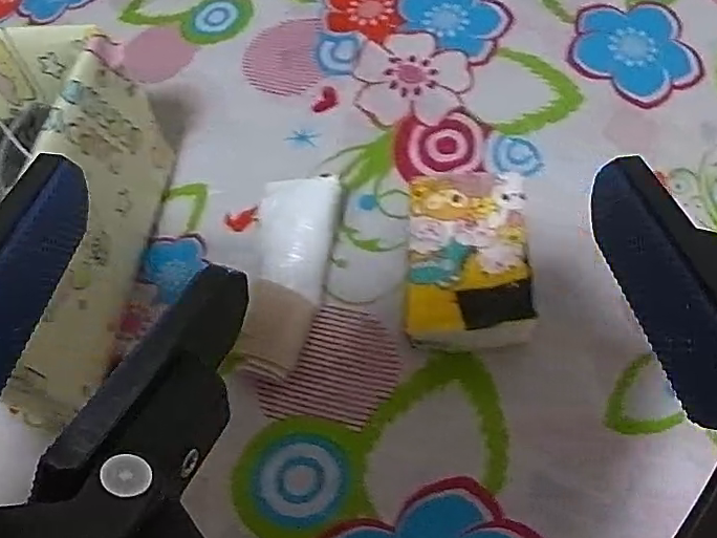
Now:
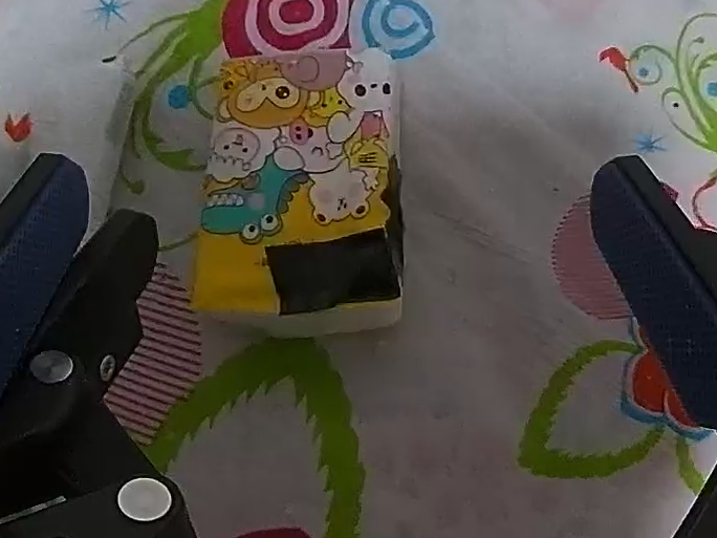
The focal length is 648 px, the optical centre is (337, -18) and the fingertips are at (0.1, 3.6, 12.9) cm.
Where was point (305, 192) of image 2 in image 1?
[474, 258]
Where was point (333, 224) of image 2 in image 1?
[494, 277]
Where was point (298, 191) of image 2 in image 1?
[470, 258]
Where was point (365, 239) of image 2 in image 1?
[515, 285]
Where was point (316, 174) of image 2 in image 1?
[481, 247]
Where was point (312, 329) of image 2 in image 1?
[477, 344]
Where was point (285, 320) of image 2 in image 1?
[467, 334]
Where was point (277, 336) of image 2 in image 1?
[450, 351]
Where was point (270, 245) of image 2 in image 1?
[457, 290]
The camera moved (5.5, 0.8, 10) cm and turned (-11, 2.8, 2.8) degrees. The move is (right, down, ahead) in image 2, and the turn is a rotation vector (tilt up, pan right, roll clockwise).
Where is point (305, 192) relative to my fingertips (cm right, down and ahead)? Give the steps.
Same point in image 1: (474, 258)
Lens distortion: too large to triangulate
Depth ~ 15.3 cm
Right of the camera = (x - centre x) * depth / focal length = (305 - 337) * 15.3 / 648 = -0.8 cm
Down from the camera = (y - centre y) * depth / focal length = (192 - (-18)) * 15.3 / 648 = 5.0 cm
Offset = (right, down, depth) - fingertips = (-0.8, 5.0, 15.3) - (0.1, 3.6, 12.9) = (-0.9, 1.4, 2.4) cm
Would the fingertips close on that exact spot? no
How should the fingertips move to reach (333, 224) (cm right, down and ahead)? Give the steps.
Same point in image 1: (494, 277)
Lens distortion: too large to triangulate
Depth ~ 14.7 cm
Right of the camera ~ -0.1 cm
Down from the camera ~ 5.8 cm
Offset = (right, down, depth) - fingertips = (-0.1, 5.8, 14.7) - (0.1, 3.6, 12.9) = (-0.2, 2.2, 1.8) cm
Would the fingertips close on that exact spot? no
